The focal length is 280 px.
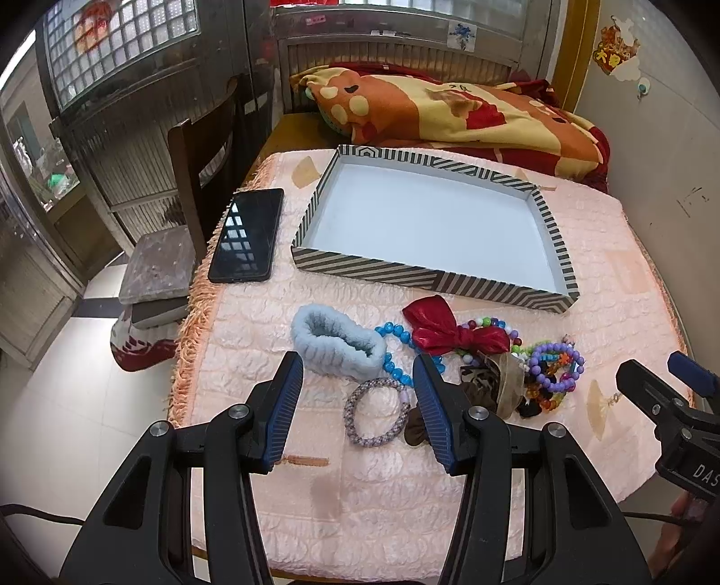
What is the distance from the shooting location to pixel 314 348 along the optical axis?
206mm

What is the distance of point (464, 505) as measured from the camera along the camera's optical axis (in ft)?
0.16

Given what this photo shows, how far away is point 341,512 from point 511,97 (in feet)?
2.57

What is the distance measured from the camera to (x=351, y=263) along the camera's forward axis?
268 mm

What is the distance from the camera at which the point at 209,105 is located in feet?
1.81

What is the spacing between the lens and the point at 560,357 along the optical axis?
228 mm

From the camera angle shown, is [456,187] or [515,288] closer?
[515,288]

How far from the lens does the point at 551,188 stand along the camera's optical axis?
0.40 m

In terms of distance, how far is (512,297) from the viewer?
0.26 meters

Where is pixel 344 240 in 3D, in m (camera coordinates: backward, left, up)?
(-0.318, 0.015, 0.062)

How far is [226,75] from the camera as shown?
48.8 centimetres

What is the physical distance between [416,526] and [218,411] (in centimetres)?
19.5

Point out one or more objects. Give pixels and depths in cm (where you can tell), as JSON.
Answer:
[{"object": "black phone", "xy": [247, 234], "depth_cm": 31.6}, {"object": "fluffy blue scrunchie", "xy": [338, 341], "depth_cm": 20.9}, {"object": "red bow", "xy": [445, 330], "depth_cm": 23.7}, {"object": "braided grey bracelet", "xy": [375, 412]}, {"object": "purple bead bracelet", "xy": [555, 367]}, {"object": "striped tray", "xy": [396, 269], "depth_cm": 26.2}]

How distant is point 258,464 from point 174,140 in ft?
1.38

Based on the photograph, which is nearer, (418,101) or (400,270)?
(400,270)

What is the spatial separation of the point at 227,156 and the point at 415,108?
41.1cm

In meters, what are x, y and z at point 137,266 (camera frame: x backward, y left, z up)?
(-0.634, 0.655, 0.084)

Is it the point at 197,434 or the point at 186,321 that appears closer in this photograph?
the point at 197,434
